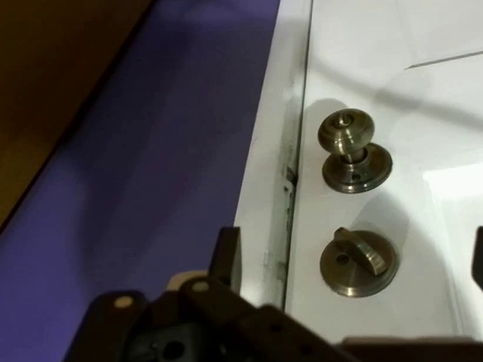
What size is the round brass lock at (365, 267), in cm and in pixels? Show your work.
Actual size ≈ 6.0 cm
Edge pixels: (325, 247), (391, 280)
Apparent size = √((391 − 325)² + (280 − 247)²) = 74 px
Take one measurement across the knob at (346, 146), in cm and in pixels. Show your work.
Actual size ≈ 7.8 cm
Edge pixels: (331, 114), (368, 190)
Apparent size = √((368 − 331)² + (190 − 114)²) = 85 px
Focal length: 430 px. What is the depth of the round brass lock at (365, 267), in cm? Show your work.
Distance = focal length × actual size ÷ apparent size = 430 × 6.0 ÷ 74 = 34.9 cm
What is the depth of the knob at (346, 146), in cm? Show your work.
Distance = focal length × actual size ÷ apparent size = 430 × 7.8 ÷ 85 = 39.5 cm
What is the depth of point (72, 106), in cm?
65.7
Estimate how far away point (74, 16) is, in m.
0.682
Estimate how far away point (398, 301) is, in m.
0.322
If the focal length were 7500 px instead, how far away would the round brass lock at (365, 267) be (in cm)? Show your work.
Distance = focal length × actual size ÷ apparent size = 7500 × 6.0 ÷ 74 = 608.1 cm
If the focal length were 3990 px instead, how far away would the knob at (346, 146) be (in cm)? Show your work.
Distance = focal length × actual size ÷ apparent size = 3990 × 7.8 ÷ 85 = 366.1 cm
